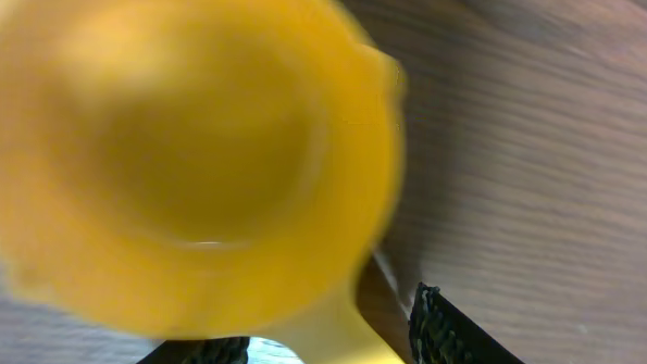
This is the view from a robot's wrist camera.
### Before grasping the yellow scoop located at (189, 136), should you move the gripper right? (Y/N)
N.

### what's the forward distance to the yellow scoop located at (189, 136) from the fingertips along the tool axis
Around 0.011 meters to go.

